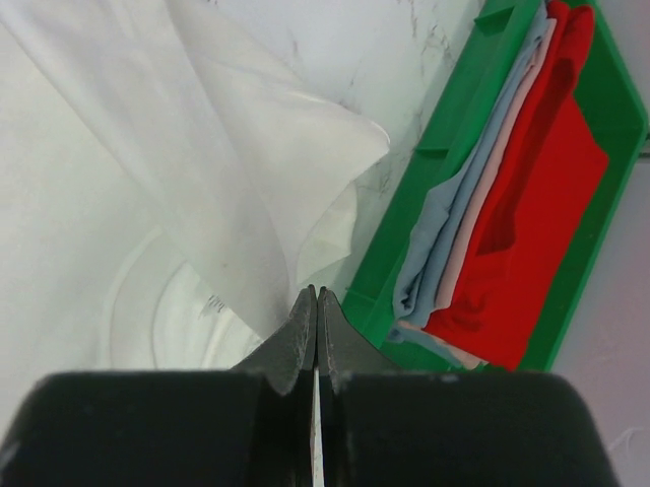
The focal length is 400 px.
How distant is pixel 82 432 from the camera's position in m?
0.03

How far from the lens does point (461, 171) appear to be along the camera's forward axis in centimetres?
26.3

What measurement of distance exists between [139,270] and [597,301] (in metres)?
0.43

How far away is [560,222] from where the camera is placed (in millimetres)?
391

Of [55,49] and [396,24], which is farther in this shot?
[396,24]

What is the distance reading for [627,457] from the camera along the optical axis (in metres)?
0.33

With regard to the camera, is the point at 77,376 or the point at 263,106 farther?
the point at 263,106

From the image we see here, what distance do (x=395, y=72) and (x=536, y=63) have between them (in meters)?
0.10

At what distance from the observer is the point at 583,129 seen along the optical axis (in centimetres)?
38.9

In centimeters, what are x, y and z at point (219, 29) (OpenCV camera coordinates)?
(-5.9, -12.3, 22.6)

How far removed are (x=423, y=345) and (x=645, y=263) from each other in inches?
9.79

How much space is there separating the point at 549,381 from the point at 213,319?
24.7 cm

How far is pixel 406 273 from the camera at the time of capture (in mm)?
251

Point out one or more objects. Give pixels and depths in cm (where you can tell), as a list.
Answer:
- green tray [414, 195]: 30.1 cm
- white t-shirt [233, 184]

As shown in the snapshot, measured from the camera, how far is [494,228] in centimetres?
29.4

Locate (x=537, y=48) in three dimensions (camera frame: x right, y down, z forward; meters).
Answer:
(0.156, -0.143, 0.285)

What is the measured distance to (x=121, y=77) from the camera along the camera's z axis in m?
0.19

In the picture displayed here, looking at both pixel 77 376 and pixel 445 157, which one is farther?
pixel 445 157
